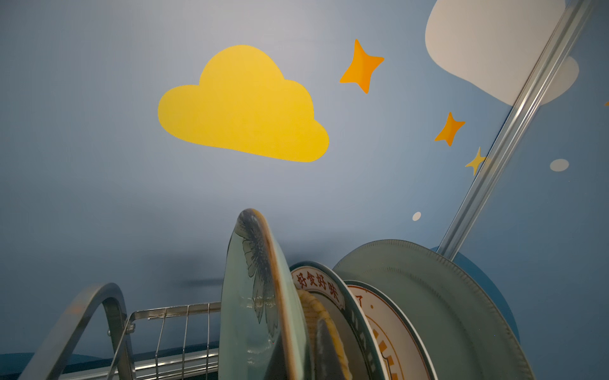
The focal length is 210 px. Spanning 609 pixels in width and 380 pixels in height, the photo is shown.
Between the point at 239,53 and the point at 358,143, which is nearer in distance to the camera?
the point at 239,53

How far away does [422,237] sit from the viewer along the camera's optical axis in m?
0.597

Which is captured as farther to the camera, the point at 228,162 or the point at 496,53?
the point at 496,53

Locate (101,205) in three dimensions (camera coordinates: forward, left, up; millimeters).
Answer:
(295, 276, 6)

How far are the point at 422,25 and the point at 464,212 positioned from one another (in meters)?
0.461

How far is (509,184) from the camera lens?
517 millimetres

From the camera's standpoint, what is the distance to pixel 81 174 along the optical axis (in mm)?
272

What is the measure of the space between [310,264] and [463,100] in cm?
47.4

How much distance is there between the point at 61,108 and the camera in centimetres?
24.0

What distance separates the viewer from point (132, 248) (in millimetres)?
336

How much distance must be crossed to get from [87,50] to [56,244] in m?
0.244

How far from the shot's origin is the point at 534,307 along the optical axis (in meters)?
0.464

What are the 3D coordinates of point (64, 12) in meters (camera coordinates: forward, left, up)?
(0.212, 0.233, 0.184)

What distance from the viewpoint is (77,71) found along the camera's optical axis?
0.232 meters

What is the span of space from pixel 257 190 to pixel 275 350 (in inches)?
12.08

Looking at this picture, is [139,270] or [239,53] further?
[139,270]

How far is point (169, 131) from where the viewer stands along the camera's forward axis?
285mm

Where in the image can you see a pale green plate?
(254, 296)
